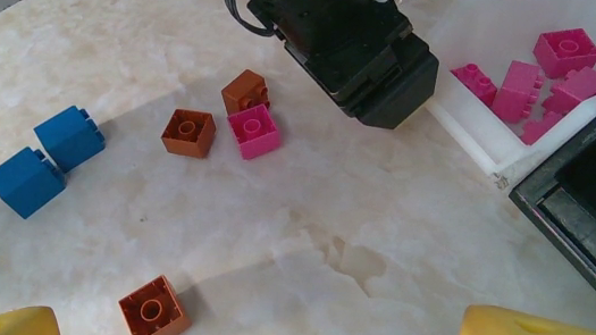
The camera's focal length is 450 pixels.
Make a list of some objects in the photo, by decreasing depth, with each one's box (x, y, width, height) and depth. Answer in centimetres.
- brown toy brick: [221, 69, 49, 47], 35.2 cm
- blue toy brick: [34, 106, 72, 67], 35.1 cm
- brown toy brick: [161, 109, 55, 50], 34.7 cm
- pink toy brick: [228, 104, 54, 56], 34.1 cm
- pink toy brick: [451, 64, 46, 43], 33.7 cm
- pink toy brick: [492, 61, 53, 63], 30.9 cm
- pink toy brick: [521, 111, 42, 34], 28.9 cm

